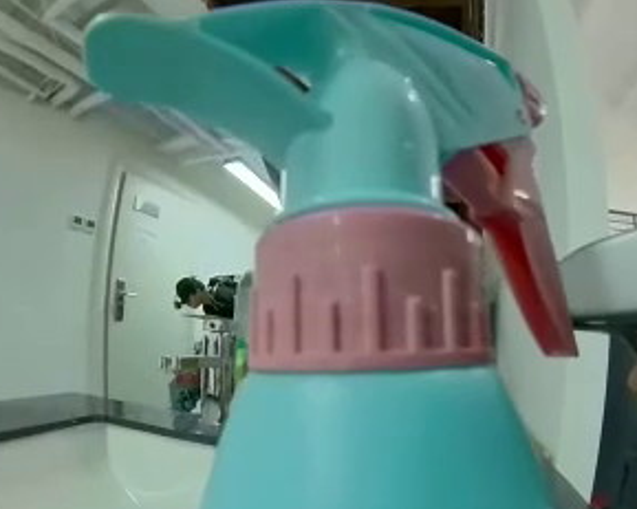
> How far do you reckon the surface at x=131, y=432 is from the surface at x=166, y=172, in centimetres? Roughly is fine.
Somewhere around 311 centimetres.
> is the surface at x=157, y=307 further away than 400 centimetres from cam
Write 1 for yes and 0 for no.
0
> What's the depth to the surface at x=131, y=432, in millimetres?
Its depth is about 487 millimetres.
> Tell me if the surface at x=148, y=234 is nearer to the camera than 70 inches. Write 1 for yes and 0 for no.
0
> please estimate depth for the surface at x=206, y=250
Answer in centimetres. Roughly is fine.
About 363 centimetres.
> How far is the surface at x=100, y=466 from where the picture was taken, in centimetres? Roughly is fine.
Around 46 centimetres.
